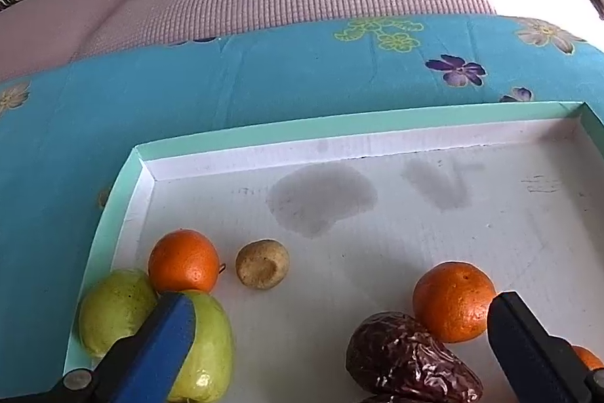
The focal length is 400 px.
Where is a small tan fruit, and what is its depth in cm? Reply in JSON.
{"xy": [262, 262], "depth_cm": 17.7}
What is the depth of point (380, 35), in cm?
34.5
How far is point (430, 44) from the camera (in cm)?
32.9
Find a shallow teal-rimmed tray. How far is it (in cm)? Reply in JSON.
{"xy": [361, 127], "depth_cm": 23.0}
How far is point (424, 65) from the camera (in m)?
0.308
